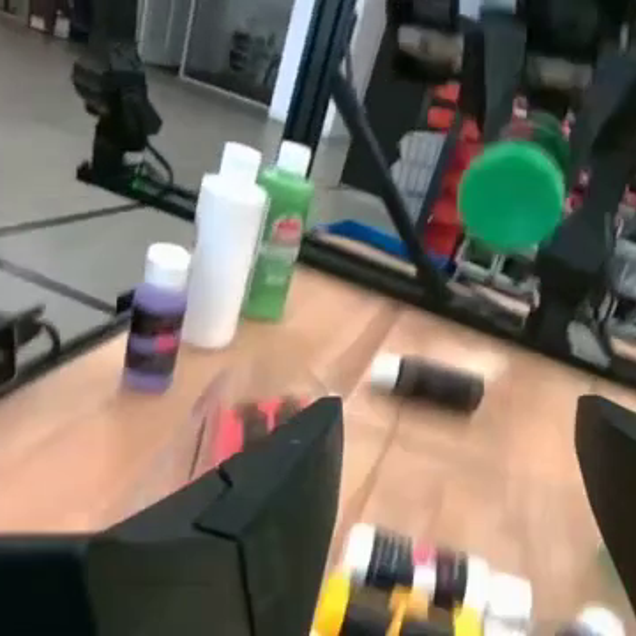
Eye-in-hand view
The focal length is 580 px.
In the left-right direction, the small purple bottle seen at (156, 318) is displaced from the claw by 17.2 cm to the left.
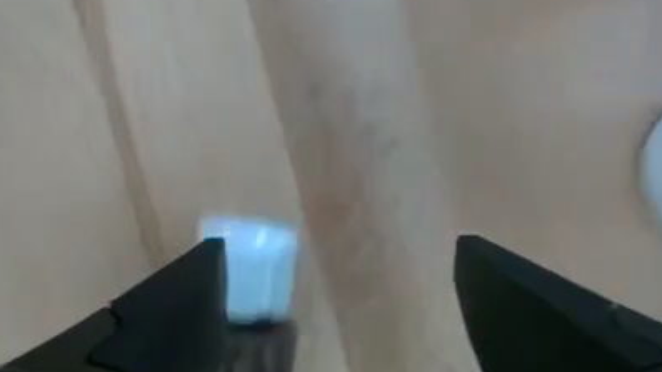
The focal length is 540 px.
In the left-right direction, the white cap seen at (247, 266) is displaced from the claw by 2.2 cm to the left.
